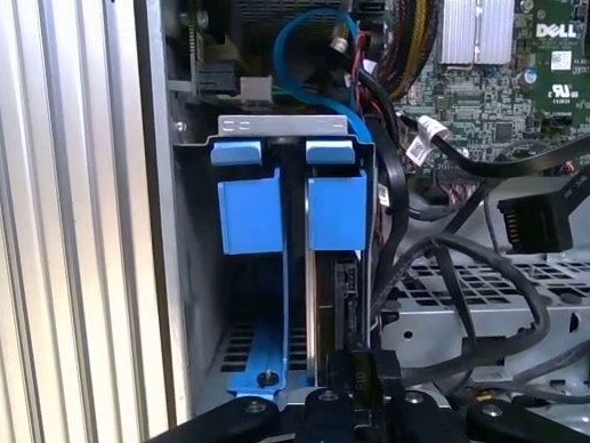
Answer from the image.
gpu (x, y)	gpu not visible
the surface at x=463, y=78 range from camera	28.1 cm
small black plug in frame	true
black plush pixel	not in the image
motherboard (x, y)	x=493, y=97
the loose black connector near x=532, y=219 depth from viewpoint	10.3 cm
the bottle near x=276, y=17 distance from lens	not in the image
